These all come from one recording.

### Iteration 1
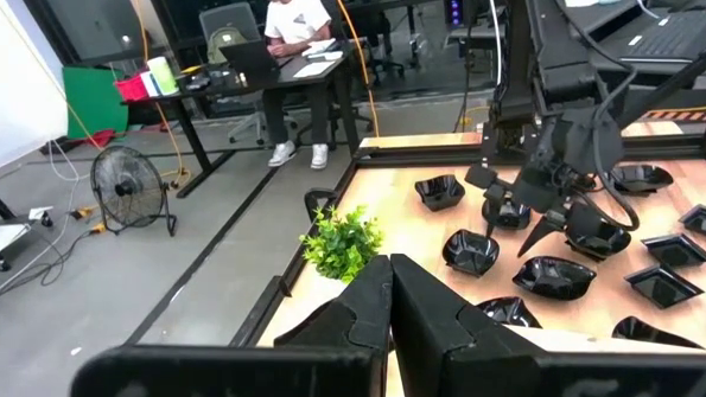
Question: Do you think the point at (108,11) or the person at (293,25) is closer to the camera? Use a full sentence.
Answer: Looking at the point at (108,11) and the person at (293,25), the camera sits closer to the person at (293,25).

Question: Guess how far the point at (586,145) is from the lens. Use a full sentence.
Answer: The depth of the point at (586,145) is 0.45m.

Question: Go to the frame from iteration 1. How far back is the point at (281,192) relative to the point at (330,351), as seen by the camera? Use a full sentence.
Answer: Compared with the point at (330,351), the point at (281,192) is farther from the lens by 2.42m.


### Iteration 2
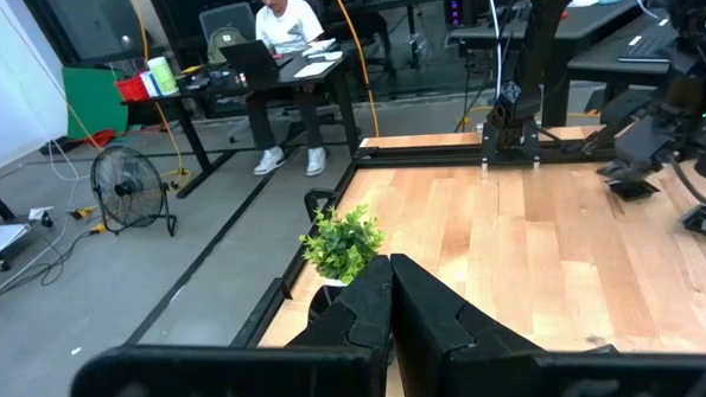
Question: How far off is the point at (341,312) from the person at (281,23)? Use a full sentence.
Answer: The estimated distance from the point at (341,312) to the person at (281,23) is 2.57m.

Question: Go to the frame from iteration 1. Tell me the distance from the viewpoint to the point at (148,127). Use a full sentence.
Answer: Seen from the camera, the point at (148,127) lies at a depth of 3.97m.

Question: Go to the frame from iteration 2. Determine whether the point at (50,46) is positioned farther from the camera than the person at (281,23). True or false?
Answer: true

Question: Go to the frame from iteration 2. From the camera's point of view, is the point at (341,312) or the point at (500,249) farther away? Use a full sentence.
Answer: Depth comparison of the point at (500,249) and the point at (341,312): the farther is the point at (500,249).

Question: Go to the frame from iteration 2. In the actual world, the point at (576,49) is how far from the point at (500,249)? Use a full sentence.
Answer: The direct distance between the point at (576,49) and the point at (500,249) works out to 0.76m.

